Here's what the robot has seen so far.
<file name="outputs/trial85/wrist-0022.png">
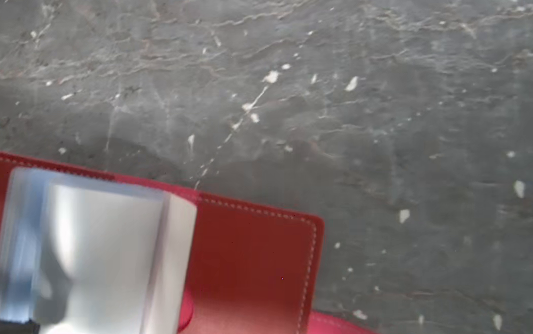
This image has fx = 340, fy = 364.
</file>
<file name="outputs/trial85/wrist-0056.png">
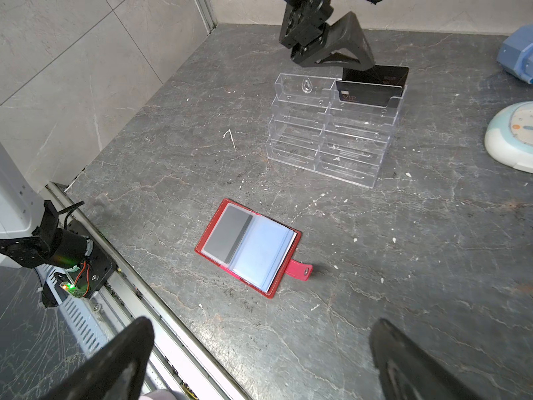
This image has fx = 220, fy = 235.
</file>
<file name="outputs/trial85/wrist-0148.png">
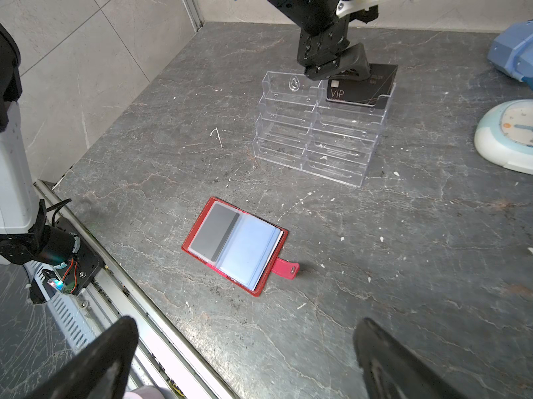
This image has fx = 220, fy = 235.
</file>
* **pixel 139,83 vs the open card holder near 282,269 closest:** open card holder near 282,269
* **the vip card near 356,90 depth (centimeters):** 33.8
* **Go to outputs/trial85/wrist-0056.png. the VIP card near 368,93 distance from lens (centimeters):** 33.1
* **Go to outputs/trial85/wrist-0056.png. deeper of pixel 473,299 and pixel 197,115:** pixel 197,115
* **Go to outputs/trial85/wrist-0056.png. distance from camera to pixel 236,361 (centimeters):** 30.3
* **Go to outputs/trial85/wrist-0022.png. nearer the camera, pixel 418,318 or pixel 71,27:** pixel 71,27
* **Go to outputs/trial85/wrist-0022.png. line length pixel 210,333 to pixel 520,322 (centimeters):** 13.9
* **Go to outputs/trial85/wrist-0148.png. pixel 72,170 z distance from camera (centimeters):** 56.7
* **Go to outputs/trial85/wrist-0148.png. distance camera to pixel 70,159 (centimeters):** 63.5
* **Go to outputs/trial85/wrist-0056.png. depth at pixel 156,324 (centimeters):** 35.6
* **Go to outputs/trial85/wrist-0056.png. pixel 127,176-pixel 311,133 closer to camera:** pixel 311,133
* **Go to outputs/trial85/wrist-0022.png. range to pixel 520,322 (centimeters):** 19.1
